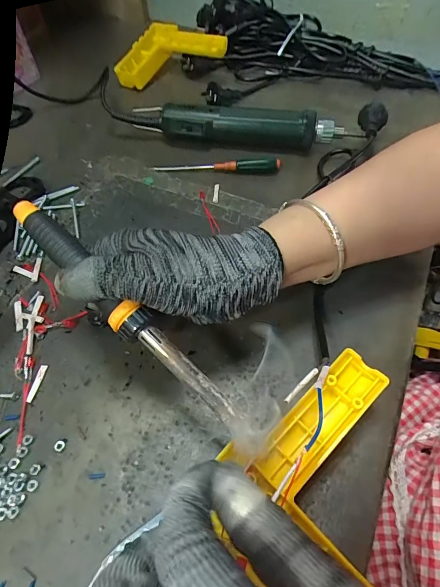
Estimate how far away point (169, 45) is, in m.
0.52
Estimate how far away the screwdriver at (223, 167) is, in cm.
42.1
